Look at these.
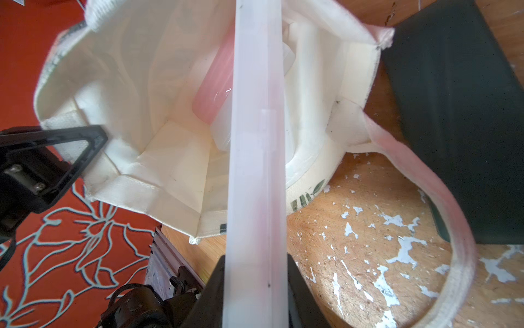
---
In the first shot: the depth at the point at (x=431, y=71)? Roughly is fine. Approx. 165 mm.
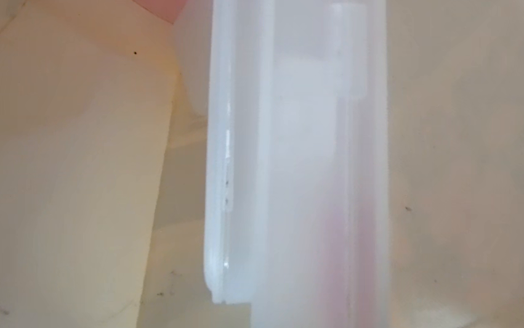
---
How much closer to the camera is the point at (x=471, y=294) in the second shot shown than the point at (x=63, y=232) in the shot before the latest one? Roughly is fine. 293 mm.
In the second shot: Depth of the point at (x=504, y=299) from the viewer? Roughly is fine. Approx. 148 mm.
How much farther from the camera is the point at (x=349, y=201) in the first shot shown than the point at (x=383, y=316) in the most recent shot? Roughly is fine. 130 mm.
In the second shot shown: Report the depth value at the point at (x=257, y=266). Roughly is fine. Approx. 87 mm.
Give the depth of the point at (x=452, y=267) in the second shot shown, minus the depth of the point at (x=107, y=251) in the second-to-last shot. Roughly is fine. -351 mm.
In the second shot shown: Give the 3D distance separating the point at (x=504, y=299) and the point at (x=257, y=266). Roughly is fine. Approx. 114 mm.
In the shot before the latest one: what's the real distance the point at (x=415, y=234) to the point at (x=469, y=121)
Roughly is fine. Approx. 98 mm.
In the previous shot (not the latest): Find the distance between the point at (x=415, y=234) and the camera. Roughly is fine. Approx. 170 mm.
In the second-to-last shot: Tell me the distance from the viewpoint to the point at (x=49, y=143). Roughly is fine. Approx. 162 mm.
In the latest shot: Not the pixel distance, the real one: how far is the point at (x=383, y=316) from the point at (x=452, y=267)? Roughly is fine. Approx. 97 mm.
